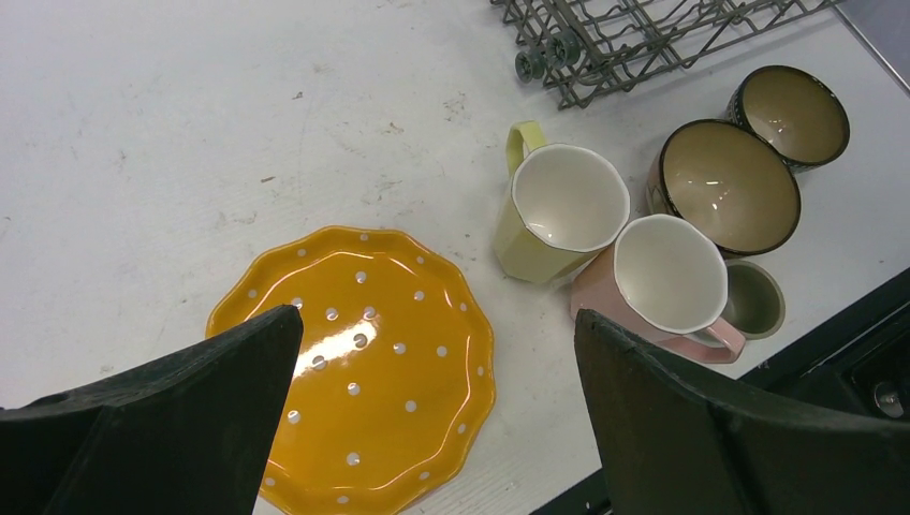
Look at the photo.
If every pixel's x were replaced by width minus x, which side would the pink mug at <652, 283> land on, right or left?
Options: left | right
left
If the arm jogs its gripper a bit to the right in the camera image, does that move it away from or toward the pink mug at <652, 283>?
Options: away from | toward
toward
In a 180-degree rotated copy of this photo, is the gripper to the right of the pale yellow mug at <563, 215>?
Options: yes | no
yes
